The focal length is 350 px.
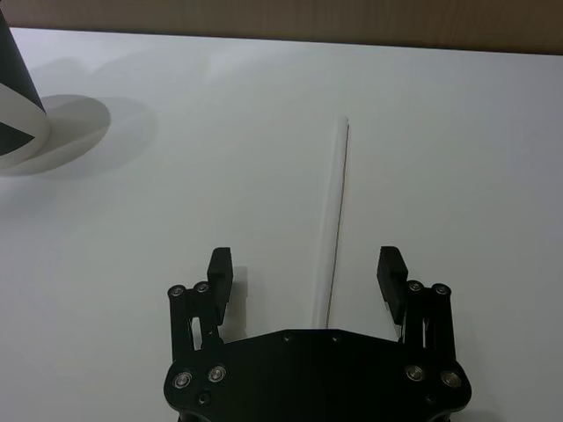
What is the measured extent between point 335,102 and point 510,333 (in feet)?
0.675

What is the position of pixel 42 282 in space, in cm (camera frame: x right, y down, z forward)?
(-12.5, 3.8, 17.8)

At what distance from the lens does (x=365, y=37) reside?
341 millimetres

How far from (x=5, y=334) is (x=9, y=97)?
5.39 inches

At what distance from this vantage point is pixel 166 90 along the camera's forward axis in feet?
0.953

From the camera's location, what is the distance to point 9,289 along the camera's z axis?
17.5 cm

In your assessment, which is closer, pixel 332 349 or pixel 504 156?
pixel 332 349

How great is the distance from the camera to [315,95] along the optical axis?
293mm

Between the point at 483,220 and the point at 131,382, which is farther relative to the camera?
the point at 483,220

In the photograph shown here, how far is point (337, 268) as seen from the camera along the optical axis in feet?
0.633

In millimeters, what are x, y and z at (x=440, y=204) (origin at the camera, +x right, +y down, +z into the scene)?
(105, -4, 229)

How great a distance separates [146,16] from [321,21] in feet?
0.570

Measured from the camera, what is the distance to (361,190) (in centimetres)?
23.3

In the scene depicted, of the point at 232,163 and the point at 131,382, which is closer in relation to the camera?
the point at 131,382

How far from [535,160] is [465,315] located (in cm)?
15.3

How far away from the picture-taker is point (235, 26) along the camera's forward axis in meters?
0.343

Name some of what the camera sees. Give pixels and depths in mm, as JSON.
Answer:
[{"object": "thin white straw", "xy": [335, 212], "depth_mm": 220}]

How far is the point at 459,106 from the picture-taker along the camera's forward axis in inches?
11.45
